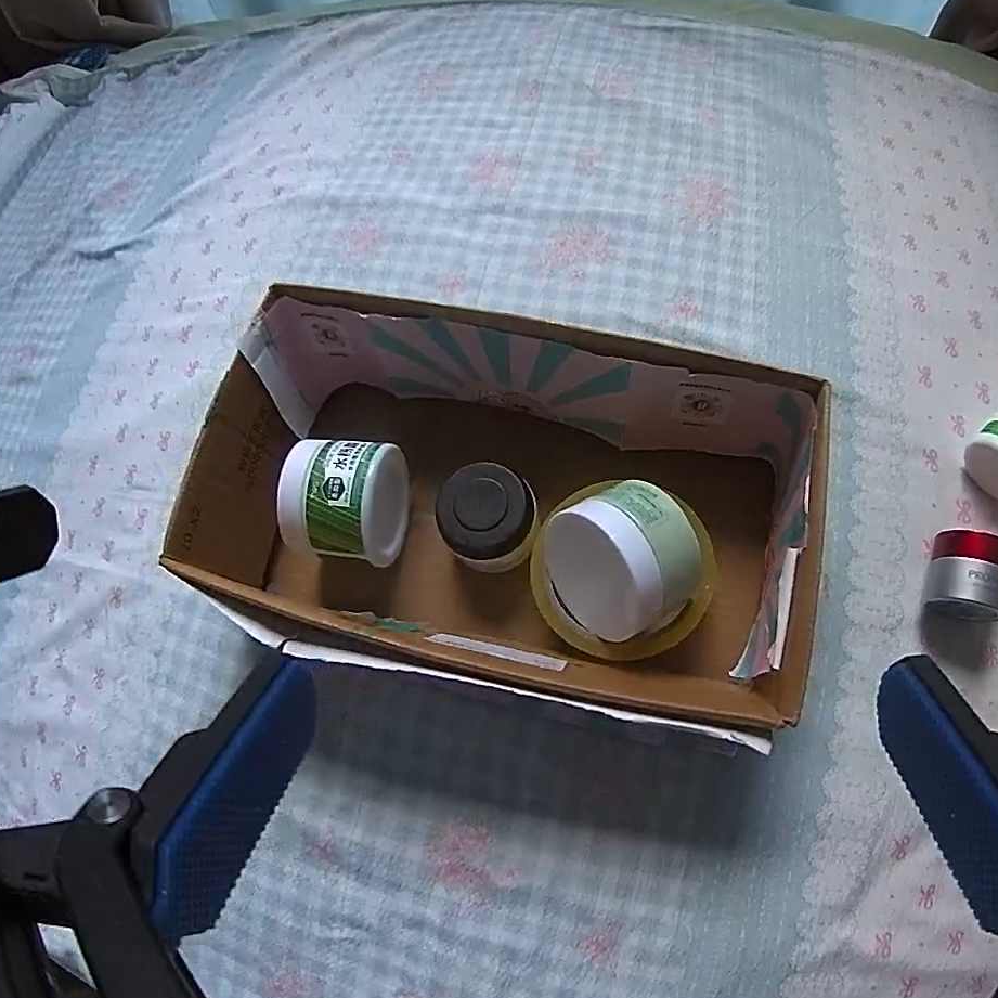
1. Real dimensions only: which is smaller, the black-lidded jar or the box located at (570, 409)? Return JSON.
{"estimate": "black-lidded jar"}
2. what move in the camera's directions, left/right, up/down and forward/back, gets the box located at (570, 409) to where the black-lidded jar located at (485, 510) is? In inches, please. Round it. Use signs: + is left and up and forward. Return JSON.
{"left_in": 2, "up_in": -2, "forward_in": -1}
